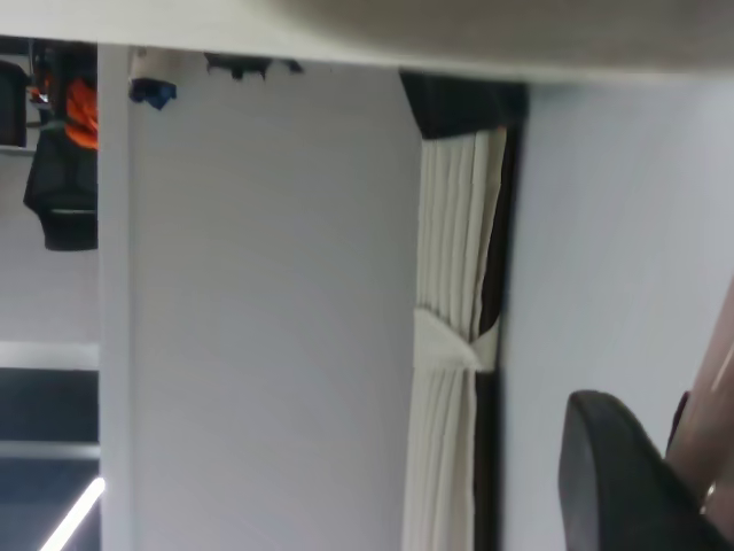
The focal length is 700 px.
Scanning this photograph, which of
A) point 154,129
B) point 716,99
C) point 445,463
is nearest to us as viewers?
point 716,99

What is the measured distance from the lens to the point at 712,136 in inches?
25.90

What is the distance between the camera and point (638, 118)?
2.655ft

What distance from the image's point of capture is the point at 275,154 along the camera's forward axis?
1.617 meters

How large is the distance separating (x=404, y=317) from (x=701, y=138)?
3.484 ft

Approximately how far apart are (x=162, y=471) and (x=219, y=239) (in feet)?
1.907

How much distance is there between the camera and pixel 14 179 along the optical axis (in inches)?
256.63

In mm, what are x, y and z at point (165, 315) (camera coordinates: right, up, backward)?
(-490, -73, -1656)

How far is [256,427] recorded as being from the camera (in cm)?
170.8

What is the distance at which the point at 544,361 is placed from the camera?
112.1 cm

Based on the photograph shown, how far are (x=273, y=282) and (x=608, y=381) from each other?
0.953 meters

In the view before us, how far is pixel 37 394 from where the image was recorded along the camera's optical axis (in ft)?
21.760

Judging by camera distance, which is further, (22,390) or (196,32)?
(22,390)

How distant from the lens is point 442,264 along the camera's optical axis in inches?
55.05

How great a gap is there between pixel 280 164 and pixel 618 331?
98.3 centimetres

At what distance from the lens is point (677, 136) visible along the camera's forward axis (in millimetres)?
723

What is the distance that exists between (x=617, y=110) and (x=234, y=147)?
38.35 inches

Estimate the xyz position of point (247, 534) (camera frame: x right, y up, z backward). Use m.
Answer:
(-0.314, -0.619, -1.747)

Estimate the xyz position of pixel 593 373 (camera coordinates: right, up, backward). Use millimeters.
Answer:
(287, -118, -924)

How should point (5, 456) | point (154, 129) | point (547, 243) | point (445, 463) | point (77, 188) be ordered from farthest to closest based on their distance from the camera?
point (5, 456) > point (77, 188) > point (154, 129) > point (445, 463) > point (547, 243)

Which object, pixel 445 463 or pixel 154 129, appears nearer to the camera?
pixel 445 463

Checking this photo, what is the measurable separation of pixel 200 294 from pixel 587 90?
1.028 metres

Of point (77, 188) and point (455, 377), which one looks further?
point (77, 188)
